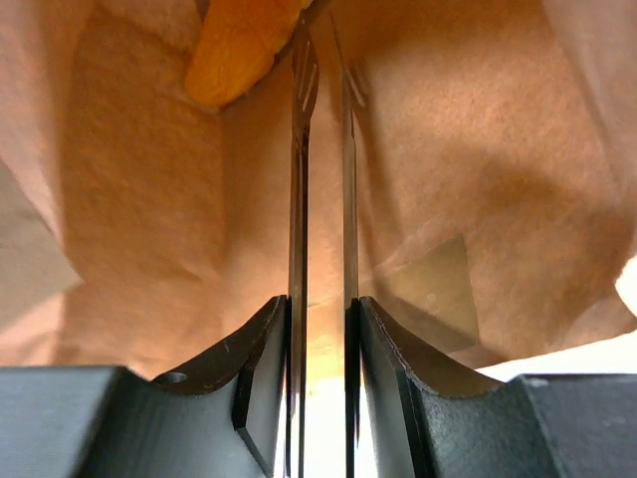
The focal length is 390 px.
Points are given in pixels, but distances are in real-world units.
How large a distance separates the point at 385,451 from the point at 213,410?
0.211 ft

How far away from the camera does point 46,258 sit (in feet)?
0.449

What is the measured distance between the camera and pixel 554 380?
3.5 centimetres

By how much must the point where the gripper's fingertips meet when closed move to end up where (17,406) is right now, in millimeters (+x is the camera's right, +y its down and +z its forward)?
(-24, -5, -118)

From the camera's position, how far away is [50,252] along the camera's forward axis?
138mm

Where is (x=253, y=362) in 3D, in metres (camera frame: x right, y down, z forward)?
(-0.016, 0.026, 0.086)

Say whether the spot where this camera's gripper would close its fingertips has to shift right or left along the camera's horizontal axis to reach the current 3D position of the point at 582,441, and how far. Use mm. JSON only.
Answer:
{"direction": "right", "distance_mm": 22}

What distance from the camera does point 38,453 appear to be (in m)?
0.029

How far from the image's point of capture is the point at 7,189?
113mm

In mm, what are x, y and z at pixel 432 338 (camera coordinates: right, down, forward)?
(47, 41, 173)

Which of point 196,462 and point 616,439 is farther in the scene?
point 196,462

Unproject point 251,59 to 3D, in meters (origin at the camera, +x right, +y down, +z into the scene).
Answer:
(-0.055, -0.137, 0.286)

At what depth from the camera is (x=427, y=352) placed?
0.094 metres

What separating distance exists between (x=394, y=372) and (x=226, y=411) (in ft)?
0.133

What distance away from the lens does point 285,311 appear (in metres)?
0.143

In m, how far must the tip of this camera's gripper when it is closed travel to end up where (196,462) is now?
0.097

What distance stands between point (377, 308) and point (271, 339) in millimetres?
42

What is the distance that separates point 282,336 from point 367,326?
3.0 cm

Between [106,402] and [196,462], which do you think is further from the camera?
[196,462]

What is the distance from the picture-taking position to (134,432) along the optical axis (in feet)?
0.126

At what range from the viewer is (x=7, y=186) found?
0.113 metres

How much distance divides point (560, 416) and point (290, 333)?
117 millimetres
